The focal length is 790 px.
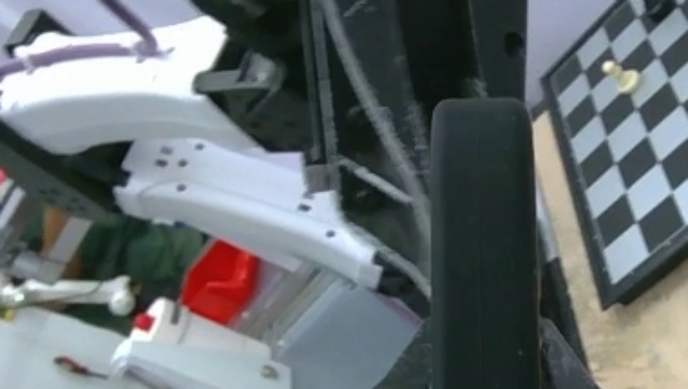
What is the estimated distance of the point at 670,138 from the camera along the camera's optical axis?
0.57 m

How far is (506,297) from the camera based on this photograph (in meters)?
0.09

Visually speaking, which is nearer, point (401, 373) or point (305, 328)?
point (401, 373)

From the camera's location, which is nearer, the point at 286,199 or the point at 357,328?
the point at 286,199

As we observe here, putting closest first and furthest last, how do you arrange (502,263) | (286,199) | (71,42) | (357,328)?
(502,263) → (71,42) → (286,199) → (357,328)

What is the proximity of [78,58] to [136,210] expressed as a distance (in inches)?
5.16

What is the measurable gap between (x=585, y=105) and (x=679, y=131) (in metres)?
0.14

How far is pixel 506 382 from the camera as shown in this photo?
0.08m

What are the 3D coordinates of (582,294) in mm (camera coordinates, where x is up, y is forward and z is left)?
(-80, 606, -190)

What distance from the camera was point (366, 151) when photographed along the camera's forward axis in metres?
0.27

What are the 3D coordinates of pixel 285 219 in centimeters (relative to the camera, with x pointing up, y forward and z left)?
(-1.9, 58.1, 3.9)

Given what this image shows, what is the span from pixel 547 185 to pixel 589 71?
11.4 cm

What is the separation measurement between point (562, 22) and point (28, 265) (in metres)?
0.92

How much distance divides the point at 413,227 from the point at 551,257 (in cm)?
43.3

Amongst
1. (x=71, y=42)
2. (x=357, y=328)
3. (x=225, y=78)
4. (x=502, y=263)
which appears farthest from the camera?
(x=357, y=328)

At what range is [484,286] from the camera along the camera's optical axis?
8.8cm

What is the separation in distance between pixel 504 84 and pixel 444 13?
0.03 m

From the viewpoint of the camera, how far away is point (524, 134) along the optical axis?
0.09 m

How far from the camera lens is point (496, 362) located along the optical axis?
0.278 feet

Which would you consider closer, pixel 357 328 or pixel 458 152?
pixel 458 152

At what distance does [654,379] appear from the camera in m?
0.50

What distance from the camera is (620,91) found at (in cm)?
65.5

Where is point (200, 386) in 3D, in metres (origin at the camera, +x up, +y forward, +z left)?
(-0.221, 0.942, 0.161)
